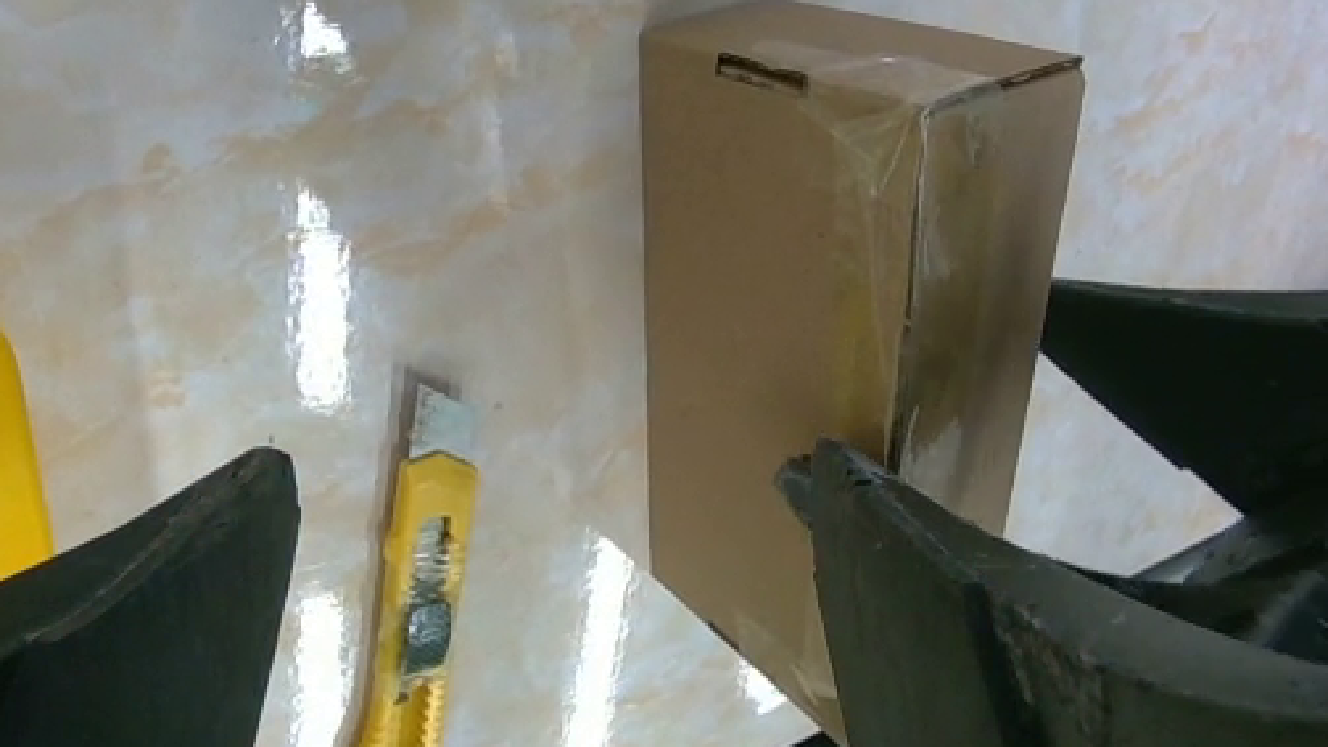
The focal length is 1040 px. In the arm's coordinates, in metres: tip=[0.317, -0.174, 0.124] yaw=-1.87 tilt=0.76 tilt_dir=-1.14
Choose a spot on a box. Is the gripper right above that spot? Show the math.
Box: pixel (859, 172)
Going straight down, the gripper lands at: (277, 274)
Offset right in the picture ≈ 0.097 m
Offset up in the picture ≈ 0.025 m
Picture right, in the arm's axes = (cos(yaw), sin(yaw)) = (cos(-1.87), sin(-1.87)) = (-0.295, -0.956)
Picture up, in the arm's axes = (-sin(yaw), cos(yaw)) = (0.956, -0.295)
Move = offset right × picture right + offset up × picture up = 0.097 × (-0.295, -0.956) + 0.025 × (0.956, -0.295) = (-0.005, -0.100) m
Goal = tip + move = (0.317, -0.174) + (-0.005, -0.100) = (0.312, -0.274) m
Length of the move = √((-0.005)² + (-0.100)²) = 0.100 m
Lined up (within 0.02 m)? 0.100 ≥ 0.02, so no
